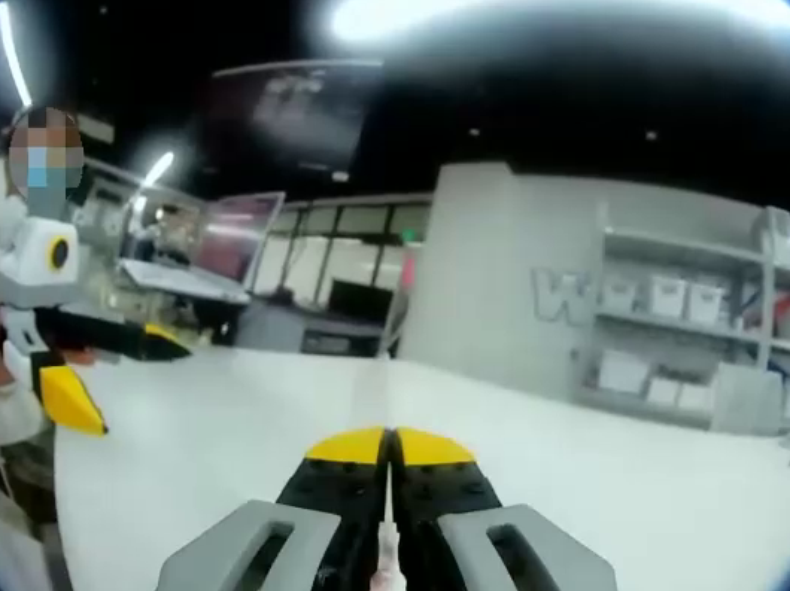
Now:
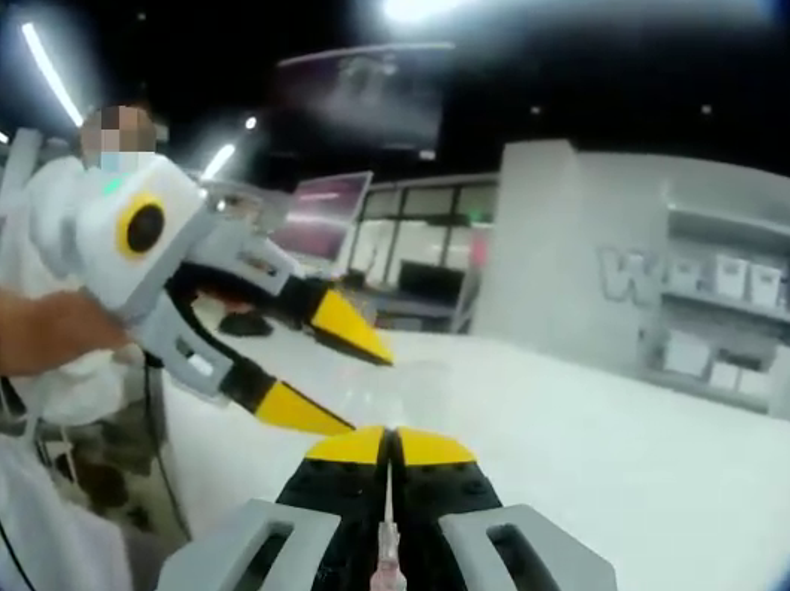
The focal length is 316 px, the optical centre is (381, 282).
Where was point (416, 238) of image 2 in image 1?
[349, 257]
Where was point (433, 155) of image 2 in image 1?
[346, 176]
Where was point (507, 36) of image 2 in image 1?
[454, 58]
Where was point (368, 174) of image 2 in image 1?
[281, 194]
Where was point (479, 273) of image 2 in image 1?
[408, 292]
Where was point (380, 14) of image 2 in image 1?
[330, 28]
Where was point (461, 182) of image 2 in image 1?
[392, 201]
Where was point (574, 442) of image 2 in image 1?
hidden
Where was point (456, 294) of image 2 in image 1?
[385, 313]
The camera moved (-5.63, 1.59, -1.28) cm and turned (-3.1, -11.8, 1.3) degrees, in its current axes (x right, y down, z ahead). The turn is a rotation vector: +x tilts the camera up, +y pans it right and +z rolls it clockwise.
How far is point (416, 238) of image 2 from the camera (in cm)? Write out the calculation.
In image 1: (349, 257)
Lens distortion: small
Corrected for the turn = (349, 257) rotated by (3.1, 11.8, -1.3) degrees = (414, 240)
Parallax in x = 414 − 416 = -2 px, too small to triangulate
Estimated depth ≈ 437.7 cm
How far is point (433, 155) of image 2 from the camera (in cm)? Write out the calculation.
In image 1: (346, 176)
Lens distortion: too large to triangulate
Estimated depth ≈ 63.9 cm
